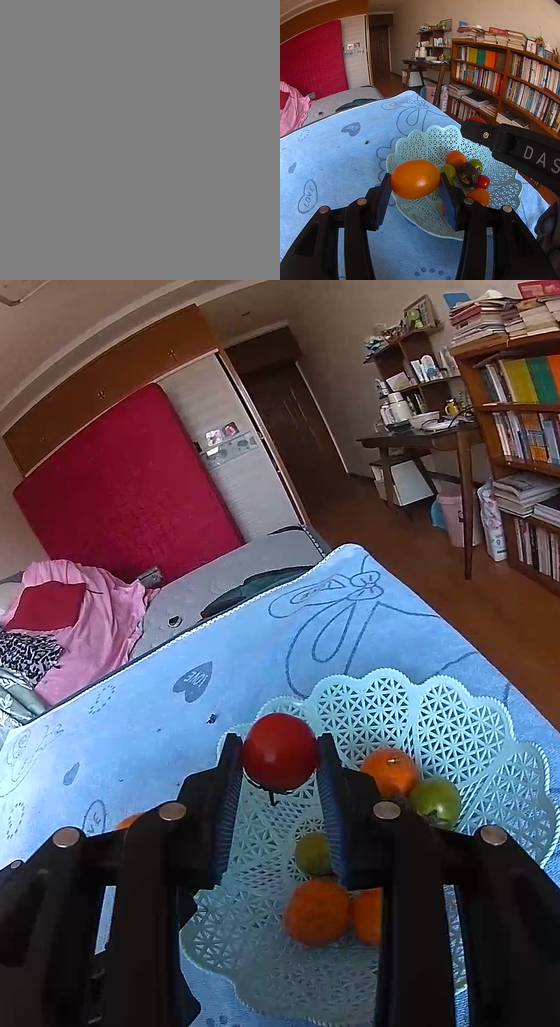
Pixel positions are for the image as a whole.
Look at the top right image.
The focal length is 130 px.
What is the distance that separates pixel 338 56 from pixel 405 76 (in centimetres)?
160.0

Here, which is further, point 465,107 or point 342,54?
point 342,54

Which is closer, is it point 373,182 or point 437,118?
point 373,182

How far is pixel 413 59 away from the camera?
6.901 ft

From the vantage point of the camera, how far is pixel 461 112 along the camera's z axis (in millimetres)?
1766

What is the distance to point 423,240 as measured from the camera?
149 millimetres

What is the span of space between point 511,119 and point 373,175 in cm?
131.2

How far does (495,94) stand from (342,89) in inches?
111.89

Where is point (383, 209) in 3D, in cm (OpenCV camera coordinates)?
(-2.6, 5.0, 8.3)

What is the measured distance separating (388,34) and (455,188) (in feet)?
19.09

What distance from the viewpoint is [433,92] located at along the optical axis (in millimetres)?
2067

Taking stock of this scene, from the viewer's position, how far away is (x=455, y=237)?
104 millimetres

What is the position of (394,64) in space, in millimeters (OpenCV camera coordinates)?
(-899, -2774, 4265)

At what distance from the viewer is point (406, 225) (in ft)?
0.55

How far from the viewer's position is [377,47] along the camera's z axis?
4.11 metres

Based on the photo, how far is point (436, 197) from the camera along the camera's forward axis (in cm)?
19.7

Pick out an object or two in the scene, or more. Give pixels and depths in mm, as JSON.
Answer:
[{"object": "basket", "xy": [416, 140], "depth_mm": 248}]

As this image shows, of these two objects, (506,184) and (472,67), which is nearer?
(506,184)
